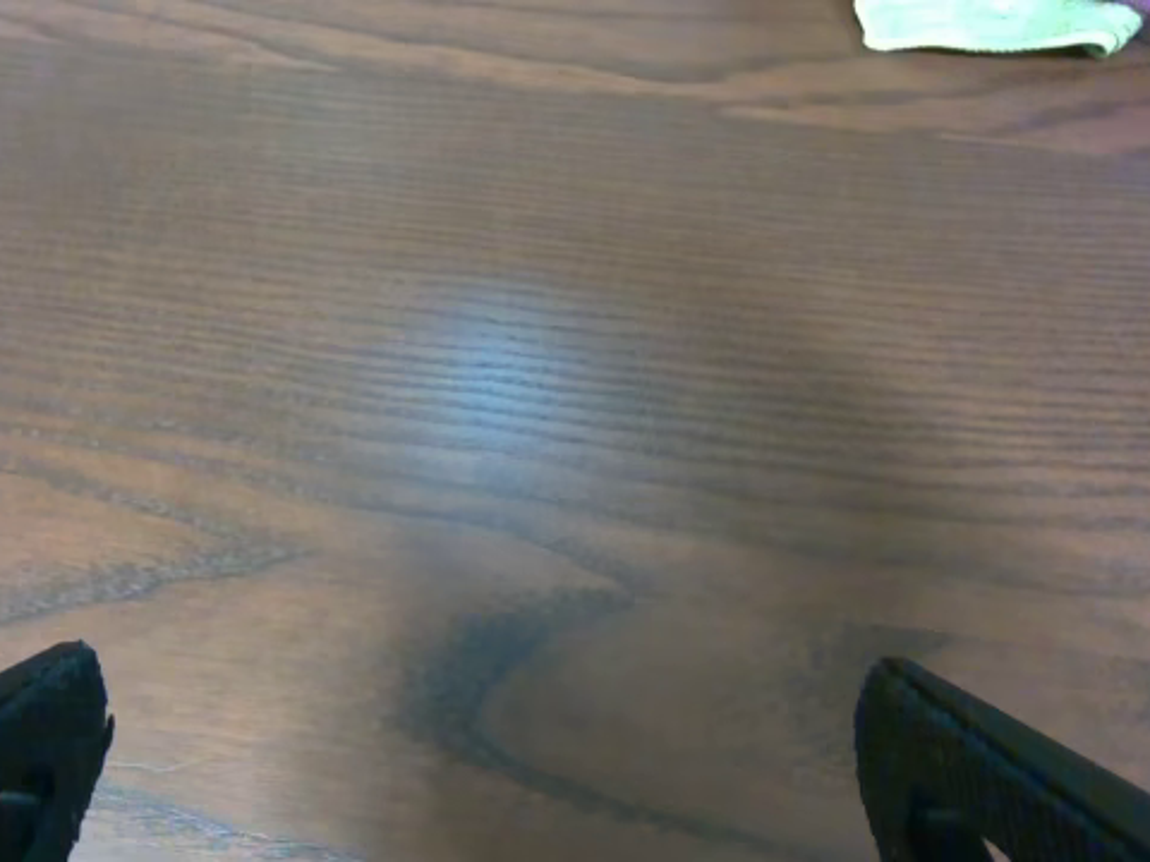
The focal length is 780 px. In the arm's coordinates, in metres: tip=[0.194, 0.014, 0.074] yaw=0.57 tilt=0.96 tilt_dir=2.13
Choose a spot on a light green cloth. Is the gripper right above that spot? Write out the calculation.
Light green cloth: at (1043, 34)
Where the gripper would land: (469, 786)
Offset right in the picture ≈ 0.212 m
Offset up in the picture ≈ 0.255 m
Picture right, in the arm's axes = (cos(yaw), sin(yaw)) = (cos(0.57), sin(0.57)) = (0.842, 0.540)
Picture up, in the arm's axes = (-sin(yaw), cos(yaw)) = (-0.540, 0.842)
Move = offset right × picture right + offset up × picture up = 0.212 × (0.842, 0.540) + 0.255 × (-0.540, 0.842) = (0.041, 0.329) m
Goal = tip + move = (0.194, 0.014) + (0.041, 0.329) = (0.235, 0.343) m
Length of the move = √(0.041² + 0.329²) = 0.332 m
Lined up (within 0.02 m)? 0.332 ≥ 0.02, so no
